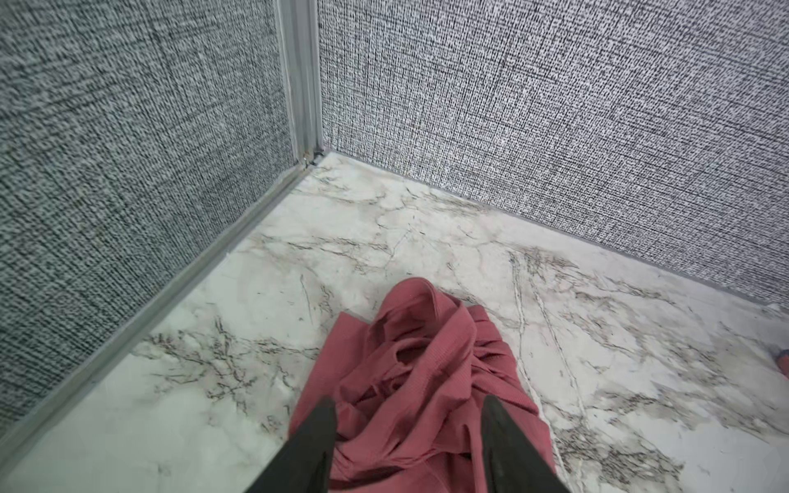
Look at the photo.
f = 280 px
How far must the arm move sideways so the gripper is aligned with the cloth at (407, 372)?

Maybe 0.3 cm right.

Along the approach direction, how far must the gripper still advance to reach the cloth?

9.6 cm forward.

